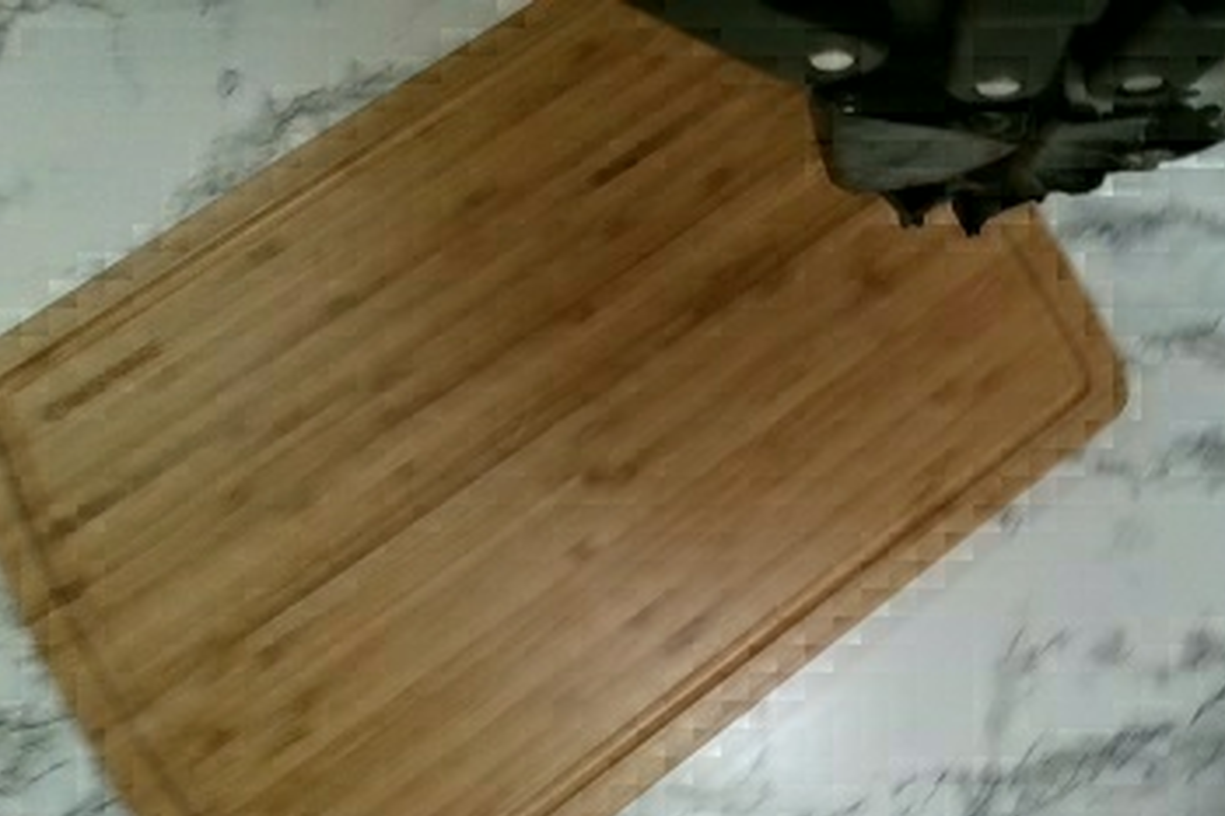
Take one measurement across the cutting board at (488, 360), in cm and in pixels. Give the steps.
Actual size: about 29.6 cm
Edge pixels: (341, 126), (719, 728)
Size in the image = sqrt((719 - 341)^2 + (728 - 126)^2) = 711 px
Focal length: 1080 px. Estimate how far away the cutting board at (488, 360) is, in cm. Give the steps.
Depth = focal length * actual size / size in the image = 1080 * 29.6 / 711 = 45.0 cm
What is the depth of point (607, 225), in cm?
45.7
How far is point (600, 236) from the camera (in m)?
0.456
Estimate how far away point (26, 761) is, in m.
0.404
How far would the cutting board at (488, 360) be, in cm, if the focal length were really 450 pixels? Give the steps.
Depth = focal length * actual size / size in the image = 450 * 29.6 / 711 = 18.7 cm
